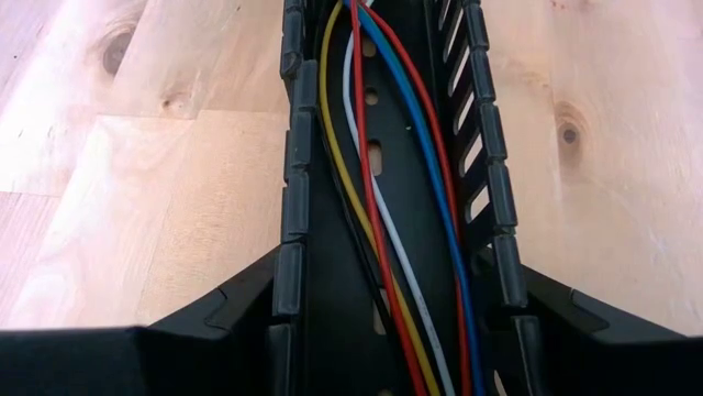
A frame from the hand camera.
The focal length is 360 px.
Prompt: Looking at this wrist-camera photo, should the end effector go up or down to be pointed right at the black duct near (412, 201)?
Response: up

